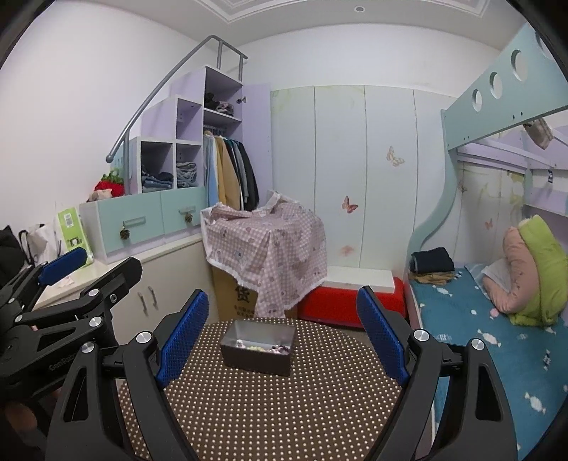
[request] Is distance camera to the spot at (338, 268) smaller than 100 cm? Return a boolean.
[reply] false
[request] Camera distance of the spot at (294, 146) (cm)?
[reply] About 166.0 cm.
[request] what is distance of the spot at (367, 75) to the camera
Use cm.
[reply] About 128.7 cm.
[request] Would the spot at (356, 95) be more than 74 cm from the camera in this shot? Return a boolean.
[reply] true
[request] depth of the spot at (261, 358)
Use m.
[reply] The depth is 0.376 m.
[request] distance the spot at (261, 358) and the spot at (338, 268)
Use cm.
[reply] Roughly 142.9 cm in a straight line.
